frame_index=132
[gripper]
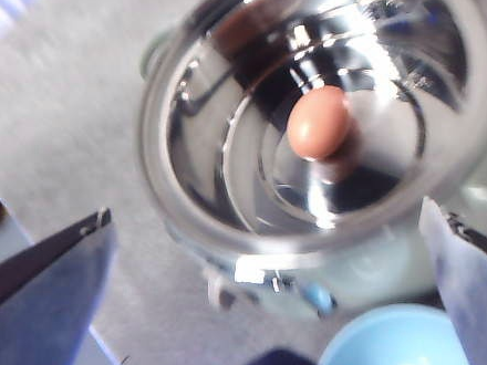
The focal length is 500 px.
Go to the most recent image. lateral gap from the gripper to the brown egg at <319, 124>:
right 3.2 centimeters
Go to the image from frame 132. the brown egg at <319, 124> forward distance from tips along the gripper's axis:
20.5 centimeters
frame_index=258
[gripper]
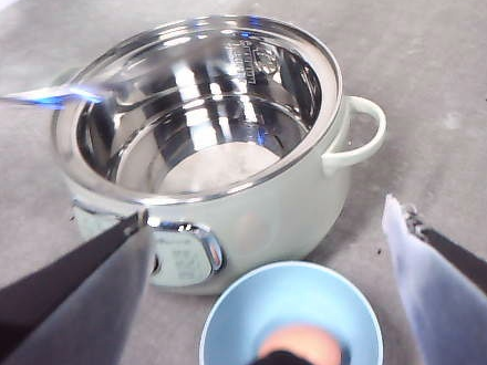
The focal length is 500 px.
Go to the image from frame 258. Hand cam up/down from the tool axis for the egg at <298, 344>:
down
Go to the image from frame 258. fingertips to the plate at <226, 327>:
25.4 centimeters
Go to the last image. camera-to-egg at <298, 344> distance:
34.8 centimeters
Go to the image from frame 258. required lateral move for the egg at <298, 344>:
right
